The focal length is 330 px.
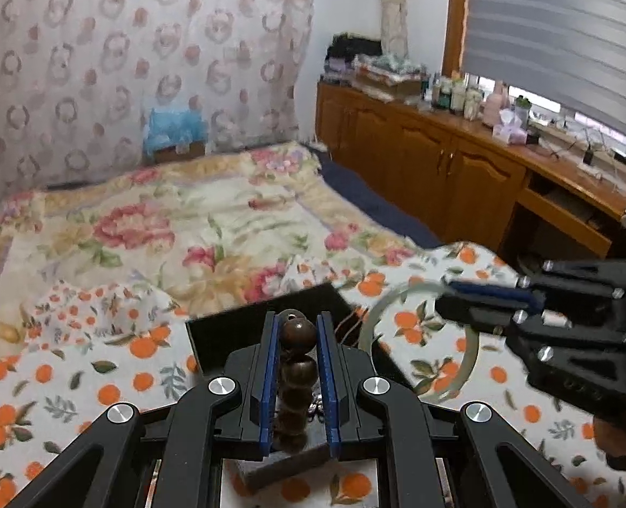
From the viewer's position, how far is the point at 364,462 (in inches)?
8.43

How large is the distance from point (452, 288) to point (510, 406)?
184 millimetres

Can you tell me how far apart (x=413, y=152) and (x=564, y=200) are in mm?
793

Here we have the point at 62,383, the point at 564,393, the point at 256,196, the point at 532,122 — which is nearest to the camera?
the point at 564,393

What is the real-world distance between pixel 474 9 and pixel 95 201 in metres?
2.159

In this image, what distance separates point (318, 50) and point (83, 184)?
1.699 meters

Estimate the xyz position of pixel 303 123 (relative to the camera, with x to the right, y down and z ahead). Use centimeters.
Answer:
(-6.3, -91.6, 220.4)

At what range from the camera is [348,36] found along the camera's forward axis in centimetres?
178.0

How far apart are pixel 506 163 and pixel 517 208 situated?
0.631 feet

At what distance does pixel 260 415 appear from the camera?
7.4 cm

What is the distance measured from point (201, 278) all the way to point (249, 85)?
155.9 cm

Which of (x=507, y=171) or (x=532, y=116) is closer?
(x=507, y=171)

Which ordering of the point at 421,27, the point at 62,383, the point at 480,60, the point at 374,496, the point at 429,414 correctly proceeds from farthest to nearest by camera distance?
the point at 421,27 → the point at 480,60 → the point at 62,383 → the point at 374,496 → the point at 429,414

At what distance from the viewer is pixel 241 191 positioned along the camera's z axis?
1147 mm

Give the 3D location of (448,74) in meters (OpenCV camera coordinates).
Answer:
(0.826, -1.062, 1.662)

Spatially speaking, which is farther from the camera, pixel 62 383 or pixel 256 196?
pixel 256 196

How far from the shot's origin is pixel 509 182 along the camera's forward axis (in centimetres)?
115.2

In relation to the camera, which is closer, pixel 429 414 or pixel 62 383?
pixel 429 414

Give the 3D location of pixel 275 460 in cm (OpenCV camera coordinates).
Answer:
(-2.0, 11.9, 16.4)

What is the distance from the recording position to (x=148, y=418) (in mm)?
70

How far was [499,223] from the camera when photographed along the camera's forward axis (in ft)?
4.063

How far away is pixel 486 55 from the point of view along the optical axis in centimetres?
144.4

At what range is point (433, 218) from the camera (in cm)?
156.1
